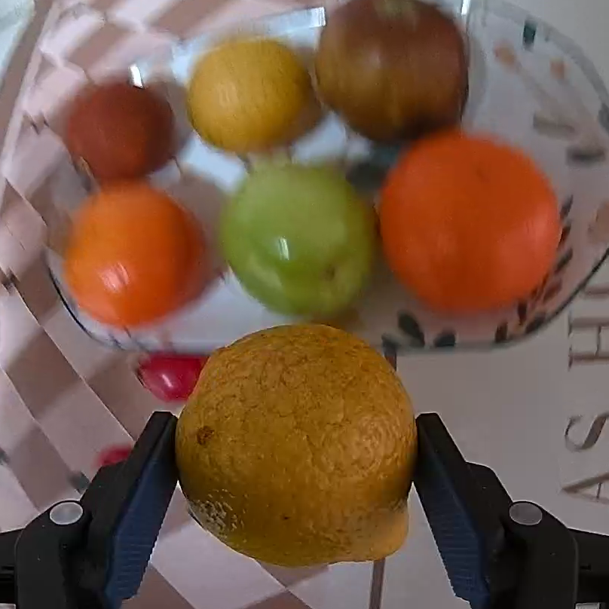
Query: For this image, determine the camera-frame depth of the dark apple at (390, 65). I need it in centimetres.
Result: ~14.0 centimetres
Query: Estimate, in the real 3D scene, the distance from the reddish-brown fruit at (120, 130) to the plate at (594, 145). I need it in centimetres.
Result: ~20.2 centimetres
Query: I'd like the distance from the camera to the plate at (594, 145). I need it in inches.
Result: ~5.8 inches
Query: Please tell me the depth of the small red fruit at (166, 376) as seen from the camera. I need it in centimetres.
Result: ~18.9 centimetres
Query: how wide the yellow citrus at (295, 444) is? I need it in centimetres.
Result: ~5.2 centimetres
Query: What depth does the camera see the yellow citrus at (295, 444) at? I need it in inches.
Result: ~3.3 inches
